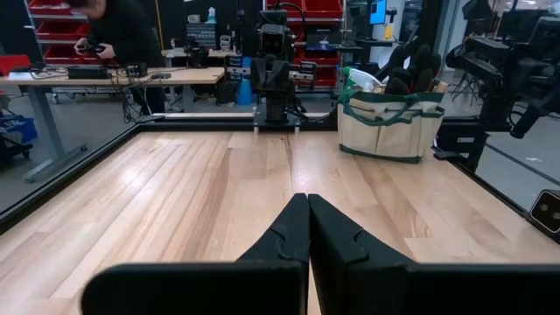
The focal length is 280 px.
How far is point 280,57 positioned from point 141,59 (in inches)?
81.72

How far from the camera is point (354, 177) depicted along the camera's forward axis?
0.526m

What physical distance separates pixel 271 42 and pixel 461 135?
0.576 m

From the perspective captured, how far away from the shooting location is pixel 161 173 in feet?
1.742

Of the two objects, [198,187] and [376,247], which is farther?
[198,187]

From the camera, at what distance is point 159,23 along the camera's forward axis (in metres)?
4.450

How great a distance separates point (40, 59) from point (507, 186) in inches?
236.40

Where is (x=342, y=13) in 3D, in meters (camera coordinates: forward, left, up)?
(4.287, -0.917, 2.229)

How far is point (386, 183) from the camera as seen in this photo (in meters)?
0.506

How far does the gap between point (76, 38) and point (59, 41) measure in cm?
24.3

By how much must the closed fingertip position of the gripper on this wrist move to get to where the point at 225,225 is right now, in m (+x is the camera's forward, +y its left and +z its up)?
(0.282, 0.089, -0.071)

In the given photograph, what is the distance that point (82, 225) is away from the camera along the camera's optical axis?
38.9cm

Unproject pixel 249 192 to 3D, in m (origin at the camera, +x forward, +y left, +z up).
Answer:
(0.473, 0.054, -0.053)

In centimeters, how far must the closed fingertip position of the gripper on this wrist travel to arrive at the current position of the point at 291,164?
46.2

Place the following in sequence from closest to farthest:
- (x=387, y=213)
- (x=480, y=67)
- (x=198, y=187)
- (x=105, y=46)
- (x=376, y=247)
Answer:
(x=376, y=247)
(x=387, y=213)
(x=198, y=187)
(x=480, y=67)
(x=105, y=46)

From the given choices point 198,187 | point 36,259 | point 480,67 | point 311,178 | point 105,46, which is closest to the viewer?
point 36,259

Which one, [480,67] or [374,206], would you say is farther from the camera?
[480,67]

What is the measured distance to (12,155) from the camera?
2.483 metres

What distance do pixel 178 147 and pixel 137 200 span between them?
22.6 cm

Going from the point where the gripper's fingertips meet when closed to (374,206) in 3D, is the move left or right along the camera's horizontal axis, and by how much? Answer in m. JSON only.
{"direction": "right", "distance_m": 0.132}

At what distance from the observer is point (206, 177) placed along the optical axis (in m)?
0.521

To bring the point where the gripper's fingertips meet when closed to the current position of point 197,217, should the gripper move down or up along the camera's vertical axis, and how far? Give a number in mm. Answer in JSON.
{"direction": "down", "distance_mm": 64}

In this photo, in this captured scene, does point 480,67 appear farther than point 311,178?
Yes

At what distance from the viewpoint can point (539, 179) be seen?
232.4 centimetres

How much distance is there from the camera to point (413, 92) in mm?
528

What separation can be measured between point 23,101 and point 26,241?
13.742 feet

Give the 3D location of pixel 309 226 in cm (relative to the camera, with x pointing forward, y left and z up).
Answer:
(8.0, -0.8, -1.9)
